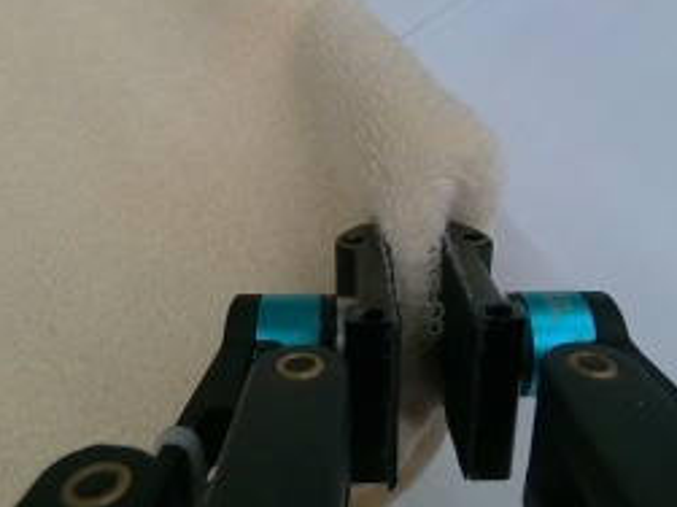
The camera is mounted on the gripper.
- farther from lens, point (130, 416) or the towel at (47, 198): towel at (47, 198)
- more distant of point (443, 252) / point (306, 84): point (306, 84)
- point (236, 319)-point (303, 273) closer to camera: point (236, 319)
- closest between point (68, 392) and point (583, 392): point (583, 392)
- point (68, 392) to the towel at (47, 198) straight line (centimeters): 5.9
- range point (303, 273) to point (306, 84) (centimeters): 5.9
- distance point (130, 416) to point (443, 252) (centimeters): 7.1
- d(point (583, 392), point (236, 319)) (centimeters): 4.9
